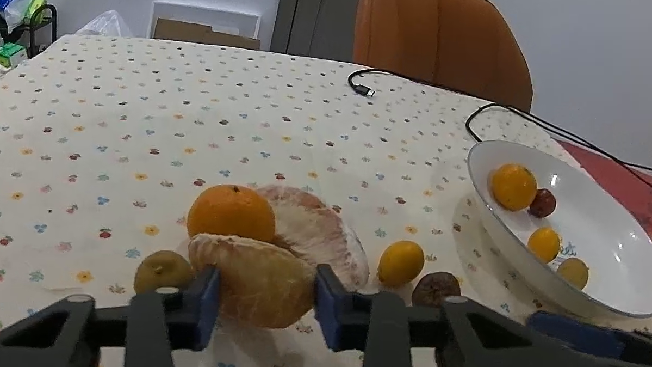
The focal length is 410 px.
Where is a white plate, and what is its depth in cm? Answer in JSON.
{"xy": [601, 230], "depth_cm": 27.5}
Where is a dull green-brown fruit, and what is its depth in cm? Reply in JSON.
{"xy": [163, 269], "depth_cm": 15.9}
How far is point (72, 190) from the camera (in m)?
0.227
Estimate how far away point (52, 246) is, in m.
0.188
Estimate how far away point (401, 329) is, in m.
0.081
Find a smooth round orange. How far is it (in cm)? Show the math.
Position in the image: (226, 210)
Endpoints: (189, 209), (274, 214)
Apparent size = sqrt((274 - 189)**2 + (214 - 209)**2) = 85 px
True size ~ 4.2 cm
Distance = focal length * true size / apparent size = 410 * 4.2 / 85 = 20.3 cm
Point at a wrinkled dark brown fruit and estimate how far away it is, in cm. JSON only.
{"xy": [432, 289], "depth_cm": 18.7}
